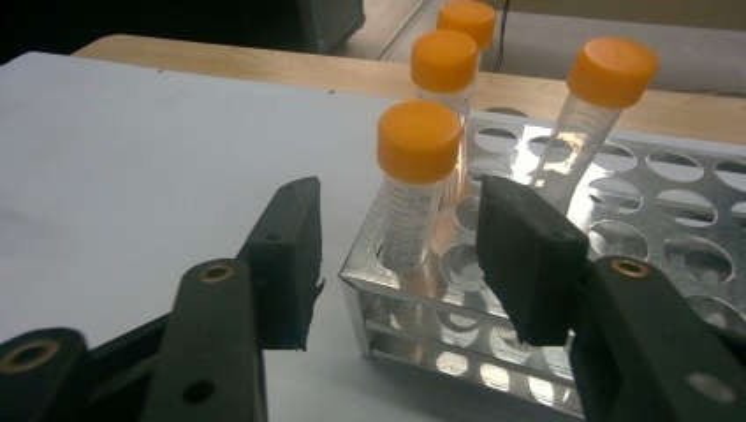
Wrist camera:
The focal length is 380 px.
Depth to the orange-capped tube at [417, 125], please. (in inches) 3.6 in
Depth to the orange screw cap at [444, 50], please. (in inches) 4.7 in
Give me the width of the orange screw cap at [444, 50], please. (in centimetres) 2.0 cm
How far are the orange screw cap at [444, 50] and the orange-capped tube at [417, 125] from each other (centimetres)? 4.1 cm
